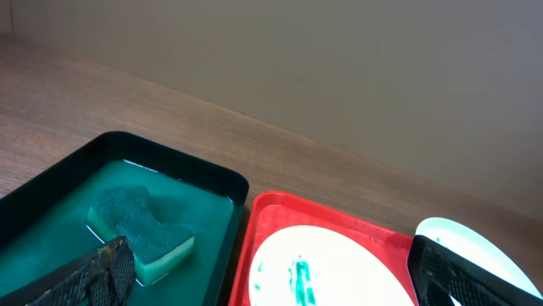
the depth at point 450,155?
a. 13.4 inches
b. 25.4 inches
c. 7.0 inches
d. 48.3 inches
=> b
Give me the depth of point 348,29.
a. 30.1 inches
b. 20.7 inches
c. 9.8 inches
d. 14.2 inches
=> b
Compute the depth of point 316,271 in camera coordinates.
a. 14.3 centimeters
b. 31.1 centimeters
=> b
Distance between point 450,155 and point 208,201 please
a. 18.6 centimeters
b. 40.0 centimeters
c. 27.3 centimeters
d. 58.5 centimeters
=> d
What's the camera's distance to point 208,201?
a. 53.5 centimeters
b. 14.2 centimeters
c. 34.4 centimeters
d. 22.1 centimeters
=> c
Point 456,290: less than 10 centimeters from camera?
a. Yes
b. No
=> a
